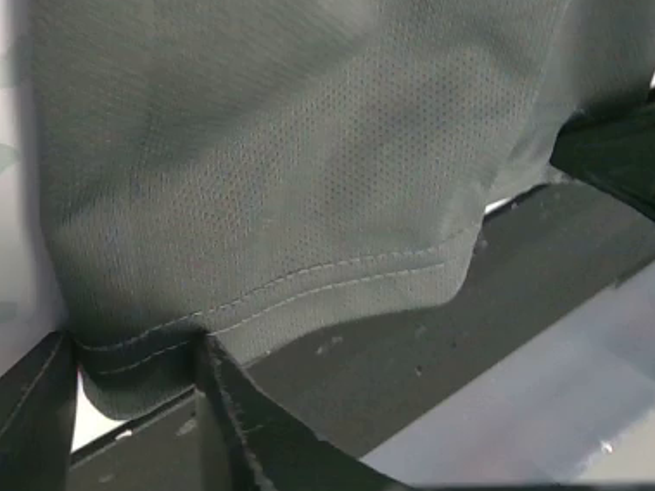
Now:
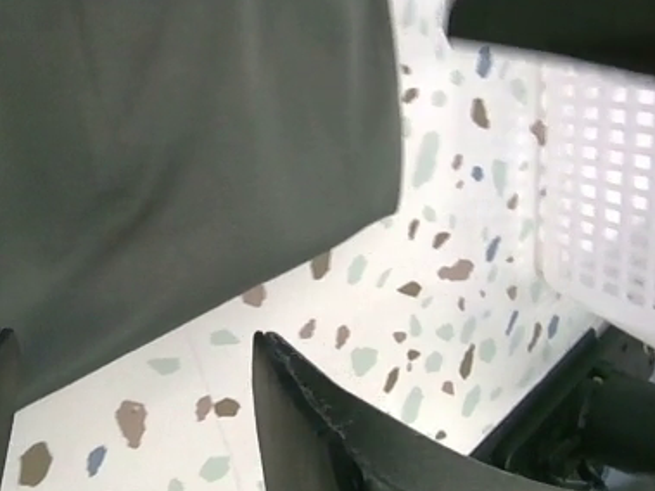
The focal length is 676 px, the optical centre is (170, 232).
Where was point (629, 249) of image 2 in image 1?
out of view
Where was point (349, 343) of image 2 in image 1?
out of view
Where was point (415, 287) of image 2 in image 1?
out of view
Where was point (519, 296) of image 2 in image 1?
out of view
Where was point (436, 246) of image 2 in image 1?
out of view
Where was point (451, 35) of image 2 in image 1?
moved
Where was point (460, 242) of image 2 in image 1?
out of view
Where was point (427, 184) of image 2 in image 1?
out of view
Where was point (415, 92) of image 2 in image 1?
out of view
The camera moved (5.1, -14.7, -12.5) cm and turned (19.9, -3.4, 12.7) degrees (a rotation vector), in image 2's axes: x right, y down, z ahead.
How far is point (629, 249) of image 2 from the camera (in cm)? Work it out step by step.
In image 1: out of view, so can't triangulate
Depth by eye ≈ 34.3 cm
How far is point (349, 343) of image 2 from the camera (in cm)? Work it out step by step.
In image 1: out of view, so can't triangulate
Depth by eye ≈ 31.7 cm
